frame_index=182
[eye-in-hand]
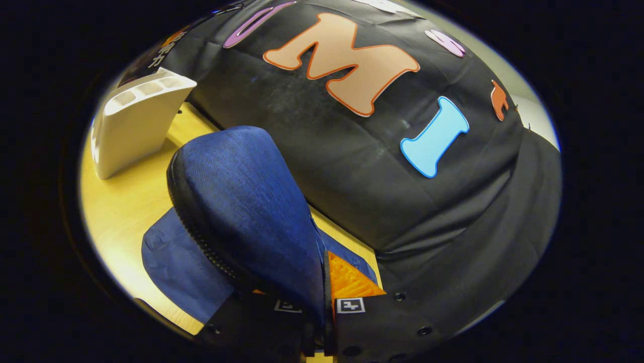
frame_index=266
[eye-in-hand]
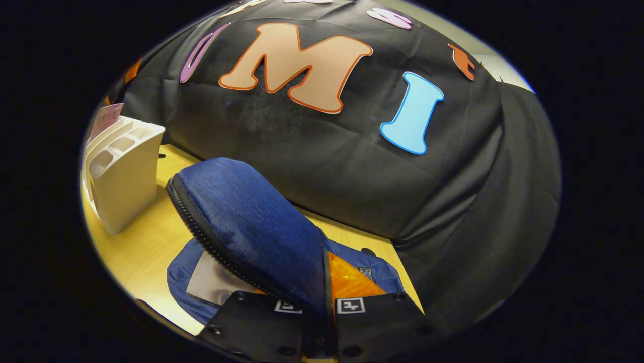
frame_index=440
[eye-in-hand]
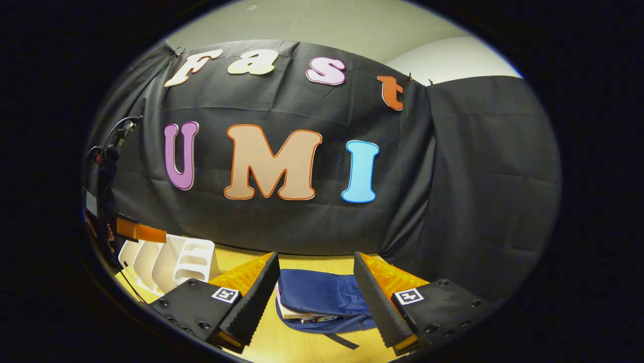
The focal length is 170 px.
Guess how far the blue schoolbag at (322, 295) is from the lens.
Seen from the camera, the blue schoolbag at (322, 295) lies at a depth of 0.36m.

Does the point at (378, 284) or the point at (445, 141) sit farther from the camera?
Looking at the point at (378, 284) and the point at (445, 141), the one further back is the point at (445, 141).

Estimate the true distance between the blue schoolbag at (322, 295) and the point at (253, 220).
The actual distance between the blue schoolbag at (322, 295) and the point at (253, 220) is close to 0.40m.

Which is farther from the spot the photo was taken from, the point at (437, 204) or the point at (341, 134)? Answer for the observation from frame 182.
Of the point at (437, 204) and the point at (341, 134), the more distant from the viewpoint is the point at (437, 204).

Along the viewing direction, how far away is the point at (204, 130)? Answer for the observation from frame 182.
The range from the camera to the point at (204, 130) is 0.39m.

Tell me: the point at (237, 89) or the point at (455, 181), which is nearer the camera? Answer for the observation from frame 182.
Of the point at (237, 89) and the point at (455, 181), the shallower in depth is the point at (237, 89).

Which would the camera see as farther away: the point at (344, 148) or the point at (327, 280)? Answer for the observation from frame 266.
Between the point at (344, 148) and the point at (327, 280), the greater distance from the camera belongs to the point at (344, 148).

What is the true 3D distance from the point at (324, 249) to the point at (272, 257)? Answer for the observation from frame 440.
Measured point to point, the point at (324, 249) and the point at (272, 257) are 0.63m apart.

